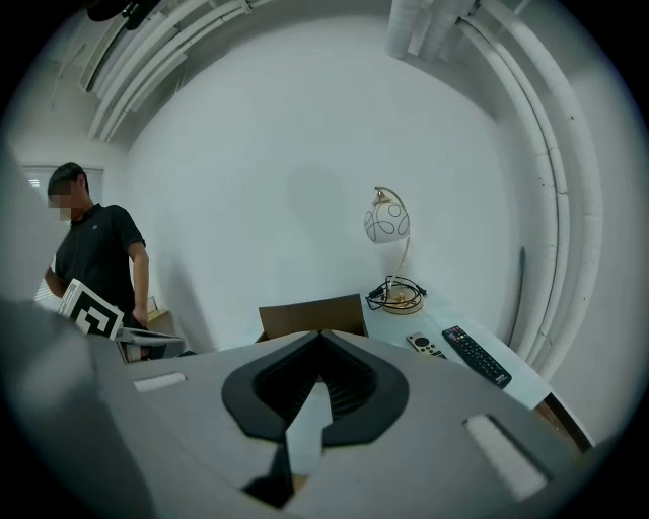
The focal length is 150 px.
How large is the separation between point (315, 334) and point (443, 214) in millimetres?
758

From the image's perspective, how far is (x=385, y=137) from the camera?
0.55 metres

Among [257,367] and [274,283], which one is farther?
[274,283]

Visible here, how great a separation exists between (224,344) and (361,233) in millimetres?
1160

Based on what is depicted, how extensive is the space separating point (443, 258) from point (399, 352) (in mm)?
740

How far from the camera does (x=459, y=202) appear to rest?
0.55m

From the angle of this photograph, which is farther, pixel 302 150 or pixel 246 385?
pixel 302 150

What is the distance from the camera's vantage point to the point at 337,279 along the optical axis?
2.271ft

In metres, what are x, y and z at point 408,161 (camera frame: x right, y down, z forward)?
(0.368, -0.417, 0.555)

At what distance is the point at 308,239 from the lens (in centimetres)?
67.8

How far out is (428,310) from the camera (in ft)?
1.41

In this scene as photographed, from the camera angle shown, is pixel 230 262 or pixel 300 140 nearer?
pixel 300 140

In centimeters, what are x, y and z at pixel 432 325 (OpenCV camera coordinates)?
(30.7, 19.4, 35.8)

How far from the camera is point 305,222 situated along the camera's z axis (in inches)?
26.25

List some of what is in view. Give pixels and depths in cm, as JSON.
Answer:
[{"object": "white remote", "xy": [425, 346], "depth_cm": 28.5}]

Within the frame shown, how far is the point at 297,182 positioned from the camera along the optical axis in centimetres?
64.0

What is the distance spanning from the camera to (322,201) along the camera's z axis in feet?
2.10

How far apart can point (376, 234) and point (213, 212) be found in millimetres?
840
